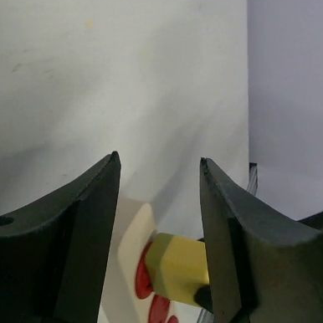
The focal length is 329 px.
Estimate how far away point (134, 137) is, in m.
0.258
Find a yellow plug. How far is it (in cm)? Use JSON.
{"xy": [177, 264], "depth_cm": 20.8}
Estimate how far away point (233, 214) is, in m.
0.083
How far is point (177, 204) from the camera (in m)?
0.353
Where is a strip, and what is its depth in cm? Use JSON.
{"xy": [129, 233], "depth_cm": 20.2}
